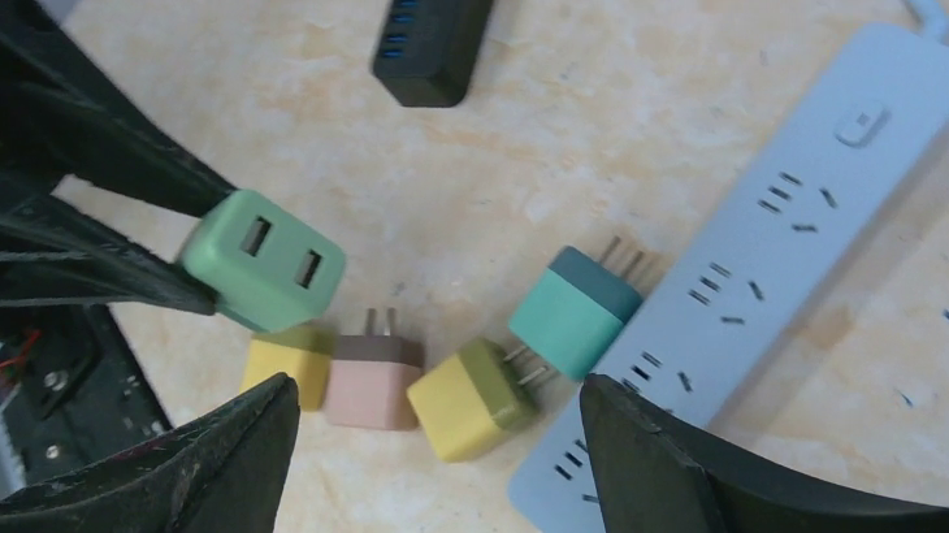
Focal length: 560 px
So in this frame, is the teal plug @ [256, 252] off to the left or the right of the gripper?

Left.

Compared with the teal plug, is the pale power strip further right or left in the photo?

Right.

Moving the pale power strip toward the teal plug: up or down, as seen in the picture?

Down.

